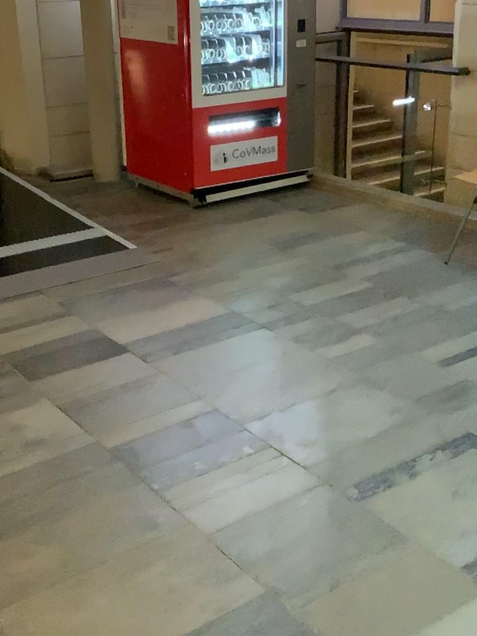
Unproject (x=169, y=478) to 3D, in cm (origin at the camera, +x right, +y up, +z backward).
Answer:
(-22, -51, -286)

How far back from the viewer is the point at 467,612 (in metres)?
2.28

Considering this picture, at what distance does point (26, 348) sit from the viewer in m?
3.79

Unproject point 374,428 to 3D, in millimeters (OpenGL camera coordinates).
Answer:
(469, -378, -3126)

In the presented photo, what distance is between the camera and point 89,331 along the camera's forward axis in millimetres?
3945

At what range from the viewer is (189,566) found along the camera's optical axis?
246 cm

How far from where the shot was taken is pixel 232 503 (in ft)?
8.95

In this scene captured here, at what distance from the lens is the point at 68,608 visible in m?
2.30

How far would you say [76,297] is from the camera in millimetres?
4312

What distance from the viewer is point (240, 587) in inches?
93.6

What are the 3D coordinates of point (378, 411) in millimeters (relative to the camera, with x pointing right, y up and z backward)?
(501, -332, -3237)

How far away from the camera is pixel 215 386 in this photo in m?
3.45
